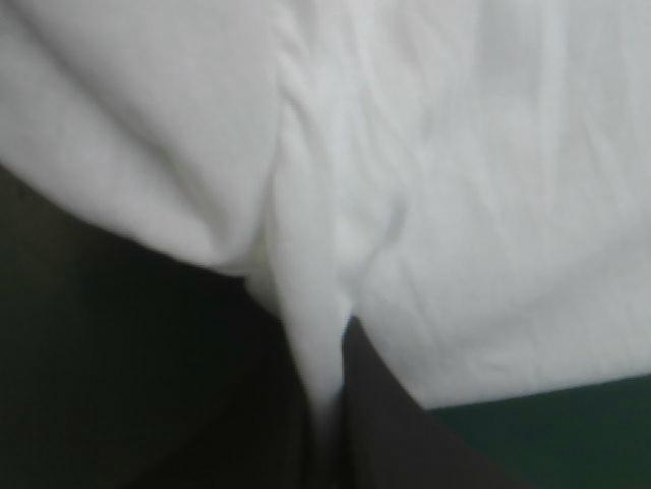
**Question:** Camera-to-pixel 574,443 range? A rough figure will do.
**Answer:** 0.12 metres

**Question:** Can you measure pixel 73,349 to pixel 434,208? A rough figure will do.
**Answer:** 0.08 metres

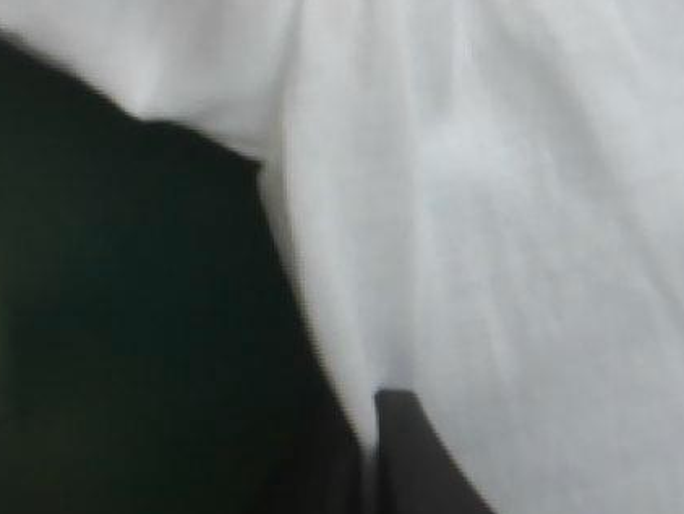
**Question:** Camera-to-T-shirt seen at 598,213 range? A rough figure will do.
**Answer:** 0.12 metres

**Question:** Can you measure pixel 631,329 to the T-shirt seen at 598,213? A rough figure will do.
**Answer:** 0.02 metres

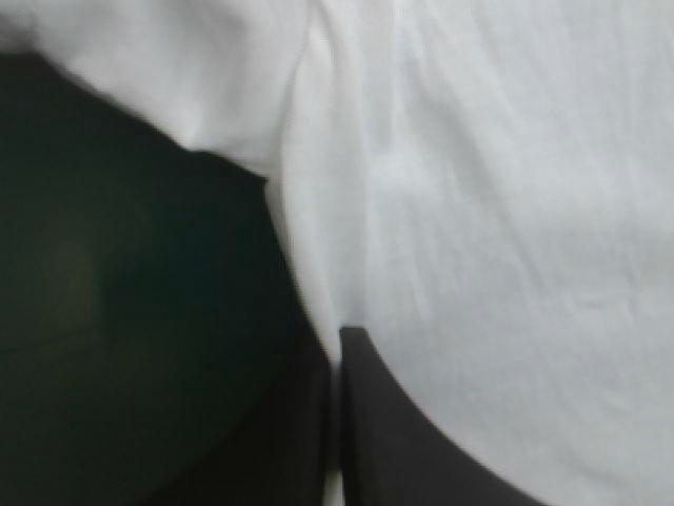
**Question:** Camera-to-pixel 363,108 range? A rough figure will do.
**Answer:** 0.11 metres

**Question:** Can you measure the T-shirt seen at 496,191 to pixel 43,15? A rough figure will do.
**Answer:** 0.10 metres

